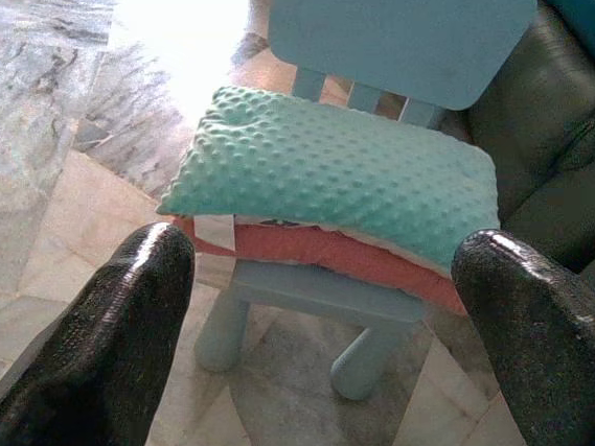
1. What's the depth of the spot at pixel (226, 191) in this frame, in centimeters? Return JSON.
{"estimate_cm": 50.6}
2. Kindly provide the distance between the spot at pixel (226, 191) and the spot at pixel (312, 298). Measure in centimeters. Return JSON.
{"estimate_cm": 20.6}
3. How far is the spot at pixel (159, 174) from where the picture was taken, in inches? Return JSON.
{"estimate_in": 42.6}
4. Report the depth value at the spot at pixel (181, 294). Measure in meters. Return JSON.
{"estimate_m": 0.092}
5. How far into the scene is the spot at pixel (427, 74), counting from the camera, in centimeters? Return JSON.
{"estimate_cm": 65.9}
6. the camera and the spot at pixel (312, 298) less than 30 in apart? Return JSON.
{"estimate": true}
